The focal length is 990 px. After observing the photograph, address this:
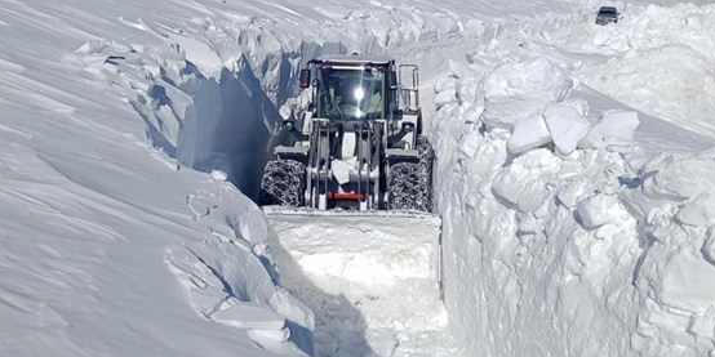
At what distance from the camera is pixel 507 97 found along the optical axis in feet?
34.6

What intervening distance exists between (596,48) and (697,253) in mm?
14276

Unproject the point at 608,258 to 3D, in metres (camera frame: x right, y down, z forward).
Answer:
(1.66, 0.53, 6.60)

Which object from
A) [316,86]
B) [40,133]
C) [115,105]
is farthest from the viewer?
[316,86]

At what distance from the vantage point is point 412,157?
36.1 ft

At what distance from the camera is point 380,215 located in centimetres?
962

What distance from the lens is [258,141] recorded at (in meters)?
12.6

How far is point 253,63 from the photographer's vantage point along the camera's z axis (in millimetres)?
12764

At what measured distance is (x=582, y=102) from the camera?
920 cm

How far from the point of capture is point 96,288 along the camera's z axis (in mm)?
4655

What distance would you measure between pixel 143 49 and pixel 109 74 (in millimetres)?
1458

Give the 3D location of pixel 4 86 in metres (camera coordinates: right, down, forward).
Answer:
(-2.56, -0.67, 7.16)

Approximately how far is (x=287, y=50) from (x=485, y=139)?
502 centimetres

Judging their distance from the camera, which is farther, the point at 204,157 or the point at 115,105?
the point at 204,157

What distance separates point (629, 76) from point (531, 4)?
15736 millimetres

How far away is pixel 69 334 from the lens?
4.14m

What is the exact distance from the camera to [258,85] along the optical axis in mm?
12767

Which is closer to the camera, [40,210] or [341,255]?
[40,210]

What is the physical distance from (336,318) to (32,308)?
5.43 meters

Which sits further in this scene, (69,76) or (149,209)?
(69,76)

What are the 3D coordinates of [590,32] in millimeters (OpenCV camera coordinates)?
(4943, -3095, 21097)

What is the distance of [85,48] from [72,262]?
467 cm

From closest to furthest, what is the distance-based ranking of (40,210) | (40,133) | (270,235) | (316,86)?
(40,210) < (40,133) < (270,235) < (316,86)
